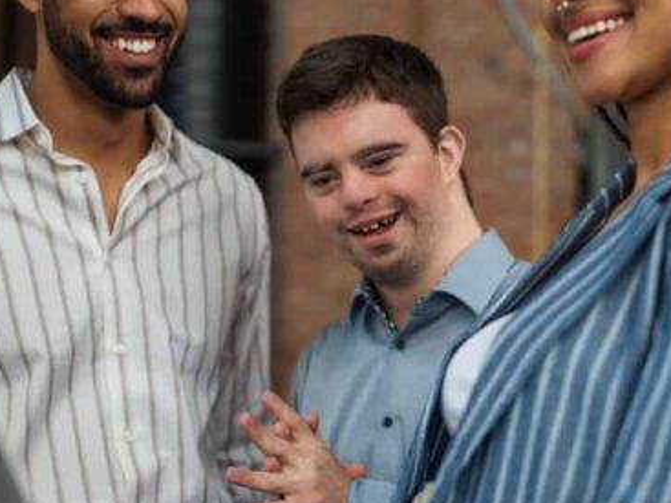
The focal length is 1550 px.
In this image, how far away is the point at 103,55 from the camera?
8.58 feet

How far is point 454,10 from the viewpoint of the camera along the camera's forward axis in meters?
7.90

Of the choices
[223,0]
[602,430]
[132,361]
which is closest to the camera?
[602,430]

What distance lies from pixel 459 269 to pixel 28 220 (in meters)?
0.73

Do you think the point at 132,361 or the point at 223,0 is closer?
the point at 132,361

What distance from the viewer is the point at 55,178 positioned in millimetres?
2682

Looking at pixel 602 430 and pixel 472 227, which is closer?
pixel 602 430

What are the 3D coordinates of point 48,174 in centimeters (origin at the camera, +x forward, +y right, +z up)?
(268, -48, 13)

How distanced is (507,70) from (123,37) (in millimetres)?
5449

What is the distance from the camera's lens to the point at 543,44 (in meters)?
7.94

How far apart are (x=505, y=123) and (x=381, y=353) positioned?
210 inches

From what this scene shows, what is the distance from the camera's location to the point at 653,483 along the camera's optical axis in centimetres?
137

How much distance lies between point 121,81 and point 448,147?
1.93 ft

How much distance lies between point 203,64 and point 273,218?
829 millimetres

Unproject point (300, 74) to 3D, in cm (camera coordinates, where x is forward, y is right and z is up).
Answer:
(270, -6, 31)

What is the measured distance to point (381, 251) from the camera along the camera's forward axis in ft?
8.69

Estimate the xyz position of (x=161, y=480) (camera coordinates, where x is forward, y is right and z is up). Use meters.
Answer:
(2.59, -0.29, -0.38)

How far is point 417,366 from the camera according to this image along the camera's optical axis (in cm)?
257

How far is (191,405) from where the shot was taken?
8.73ft

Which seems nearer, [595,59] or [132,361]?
[595,59]

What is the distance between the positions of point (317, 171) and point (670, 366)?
135cm

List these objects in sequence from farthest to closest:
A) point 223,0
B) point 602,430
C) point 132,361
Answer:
point 223,0 → point 132,361 → point 602,430

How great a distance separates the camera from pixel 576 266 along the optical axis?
5.19 feet
